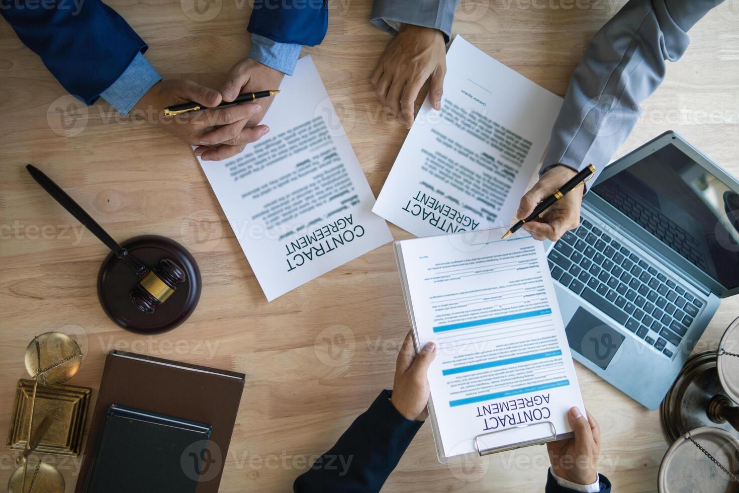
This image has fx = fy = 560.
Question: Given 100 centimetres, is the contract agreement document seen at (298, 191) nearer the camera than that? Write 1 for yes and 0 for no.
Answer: 1

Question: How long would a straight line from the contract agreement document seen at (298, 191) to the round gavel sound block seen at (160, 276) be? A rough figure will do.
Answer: ~20 centimetres

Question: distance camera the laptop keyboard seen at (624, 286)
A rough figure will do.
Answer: ~74 centimetres

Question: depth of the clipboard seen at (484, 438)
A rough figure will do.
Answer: ~65 centimetres

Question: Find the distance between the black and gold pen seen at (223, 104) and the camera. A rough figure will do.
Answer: ~66 centimetres

